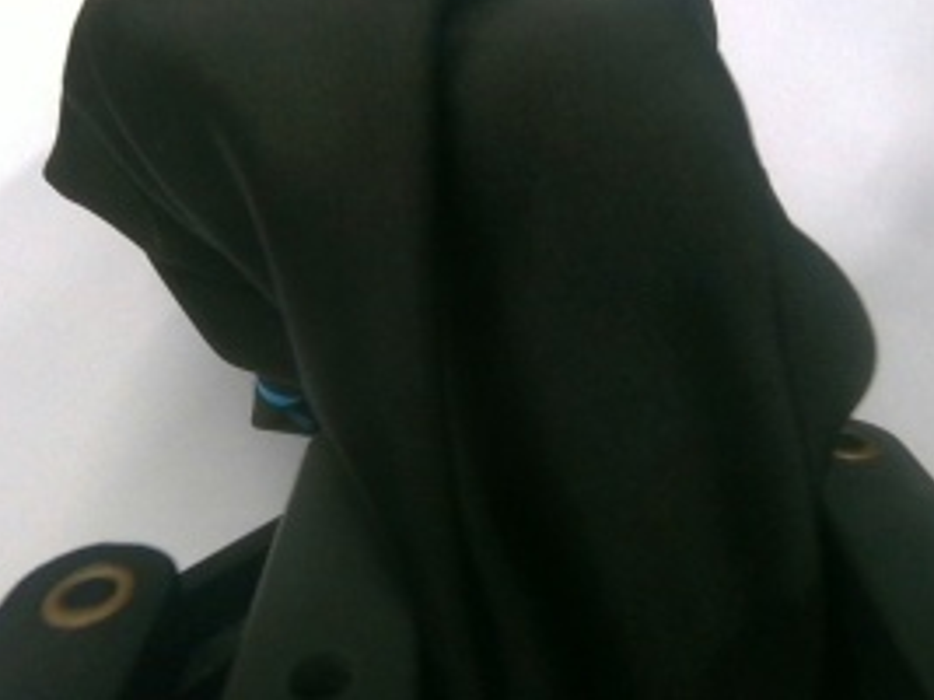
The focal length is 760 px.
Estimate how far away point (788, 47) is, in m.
0.258
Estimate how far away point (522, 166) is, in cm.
7.3
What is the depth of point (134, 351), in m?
0.192
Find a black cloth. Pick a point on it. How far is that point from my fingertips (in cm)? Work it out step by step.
Where the fingertips would meet: at (547, 330), depth ≈ 11.4 cm
Black cloth: at (407, 131), depth ≈ 7.3 cm
Forward = object depth - fingertip depth = 7.3 - 11.4 = -4.1 cm
Right of the fingertips ≈ -1.7 cm
Down from the fingertips ≈ -2.2 cm
Straight-line distance = sqrt(forward^2 + right^2 + down^2) = sqrt((-4.1)^2 + (-1.7)^2 + (-2.2)^2) = 5.0 cm
